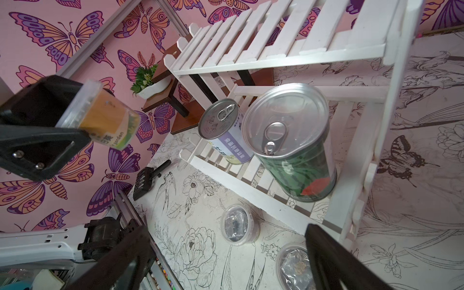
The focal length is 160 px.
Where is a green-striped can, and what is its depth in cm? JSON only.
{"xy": [286, 121], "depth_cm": 14.3}
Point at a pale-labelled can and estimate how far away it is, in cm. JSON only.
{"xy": [220, 125], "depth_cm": 24.9}
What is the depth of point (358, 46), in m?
0.11
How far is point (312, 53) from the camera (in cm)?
12.5
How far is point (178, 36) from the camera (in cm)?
79.5
